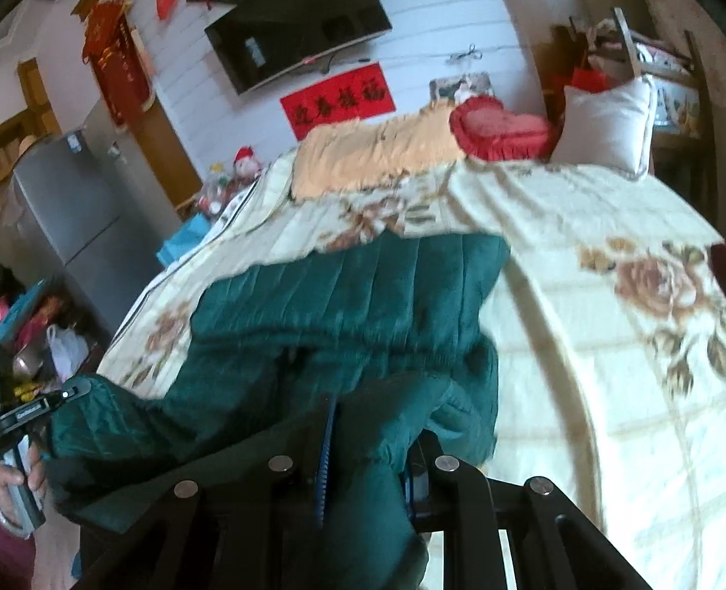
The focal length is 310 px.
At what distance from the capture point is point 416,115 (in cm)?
113.2

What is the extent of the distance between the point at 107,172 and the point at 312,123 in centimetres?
141.6

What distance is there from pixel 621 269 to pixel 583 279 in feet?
0.224

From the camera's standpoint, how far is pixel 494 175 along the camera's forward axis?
2.191 feet

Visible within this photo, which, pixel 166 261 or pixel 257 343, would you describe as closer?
pixel 257 343

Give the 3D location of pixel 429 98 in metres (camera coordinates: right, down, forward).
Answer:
(0.286, -0.849, 1.121)

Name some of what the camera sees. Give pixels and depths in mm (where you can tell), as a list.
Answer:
- white pillow [606, 123]
- TV [298, 27]
- red heart cushion [500, 128]: 850 mm
- grey fridge [65, 209]
- jacket [353, 300]: 336 mm

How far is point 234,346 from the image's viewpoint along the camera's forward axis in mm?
397

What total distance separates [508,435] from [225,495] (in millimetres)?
235

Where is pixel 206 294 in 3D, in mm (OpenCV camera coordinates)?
(-249, -5, 454)

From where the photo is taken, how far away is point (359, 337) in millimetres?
314

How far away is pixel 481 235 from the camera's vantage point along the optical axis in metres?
0.356

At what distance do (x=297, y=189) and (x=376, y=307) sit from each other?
0.982m

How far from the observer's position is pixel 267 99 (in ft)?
4.052

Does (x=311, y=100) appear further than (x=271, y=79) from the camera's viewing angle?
Yes

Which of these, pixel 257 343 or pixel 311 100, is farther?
pixel 311 100

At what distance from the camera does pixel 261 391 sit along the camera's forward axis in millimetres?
319

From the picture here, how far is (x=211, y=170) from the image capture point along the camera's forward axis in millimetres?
1464
